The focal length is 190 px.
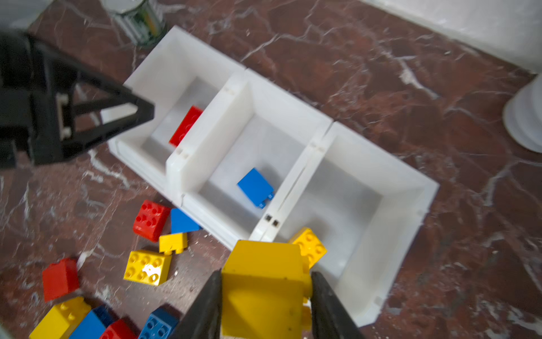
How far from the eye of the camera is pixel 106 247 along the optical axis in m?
0.275

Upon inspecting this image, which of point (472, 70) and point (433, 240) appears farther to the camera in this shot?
point (472, 70)

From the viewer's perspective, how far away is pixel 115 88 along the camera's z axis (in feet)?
0.484

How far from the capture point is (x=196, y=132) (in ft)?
0.723

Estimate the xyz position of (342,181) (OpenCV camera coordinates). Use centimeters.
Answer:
(11.3, 1.5, 27.4)

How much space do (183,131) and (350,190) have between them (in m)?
0.256

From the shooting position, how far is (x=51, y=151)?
0.404 ft

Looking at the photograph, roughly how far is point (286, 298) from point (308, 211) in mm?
195

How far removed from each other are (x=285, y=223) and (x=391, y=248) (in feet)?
0.404

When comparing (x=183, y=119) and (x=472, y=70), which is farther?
(x=472, y=70)

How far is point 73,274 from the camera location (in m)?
0.262

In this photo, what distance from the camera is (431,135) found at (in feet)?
0.942

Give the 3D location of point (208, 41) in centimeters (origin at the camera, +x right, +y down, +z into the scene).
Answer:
(-10.0, -21.9, 34.8)

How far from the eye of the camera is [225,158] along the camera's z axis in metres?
0.292

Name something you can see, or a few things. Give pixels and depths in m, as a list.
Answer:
- yellow brick [262,290]: 0.082 m

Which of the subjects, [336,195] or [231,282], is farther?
[336,195]

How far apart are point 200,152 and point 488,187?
39.2 cm

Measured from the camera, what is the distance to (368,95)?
307mm
